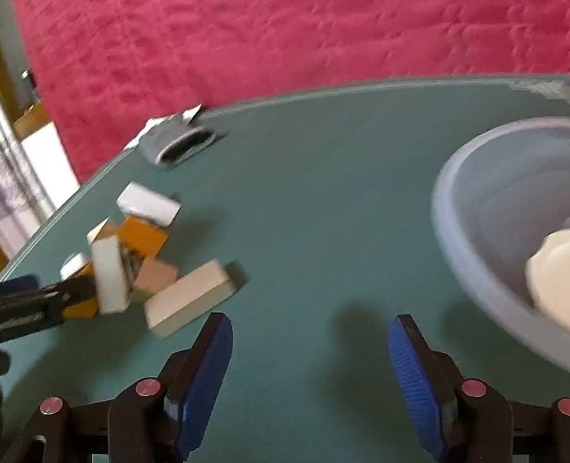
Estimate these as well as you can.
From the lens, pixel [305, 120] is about 421 millimeters away.
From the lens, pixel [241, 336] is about 191 millimeters away.
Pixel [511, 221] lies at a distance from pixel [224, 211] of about 230 millimeters.
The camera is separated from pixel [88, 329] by 234 millimeters.
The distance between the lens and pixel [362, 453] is 120 millimeters.
